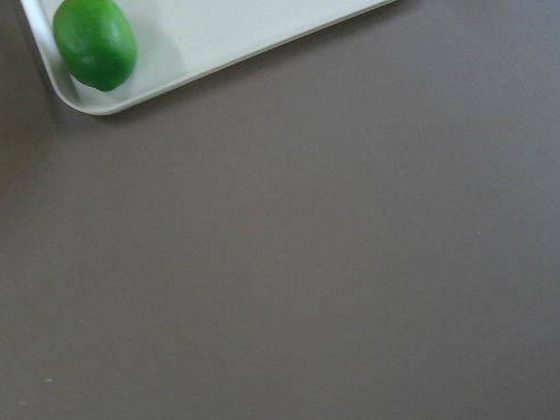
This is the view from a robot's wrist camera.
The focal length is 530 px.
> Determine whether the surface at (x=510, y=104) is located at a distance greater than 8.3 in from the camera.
yep
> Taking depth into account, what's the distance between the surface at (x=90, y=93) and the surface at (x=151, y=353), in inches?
7.6 in
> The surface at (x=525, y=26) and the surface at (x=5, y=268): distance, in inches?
16.5 in
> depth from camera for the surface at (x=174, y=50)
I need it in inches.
15.5 in
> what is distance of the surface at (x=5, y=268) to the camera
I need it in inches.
14.4 in
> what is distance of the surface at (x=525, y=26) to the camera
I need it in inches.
15.7 in
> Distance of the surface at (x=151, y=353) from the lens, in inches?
13.9 in
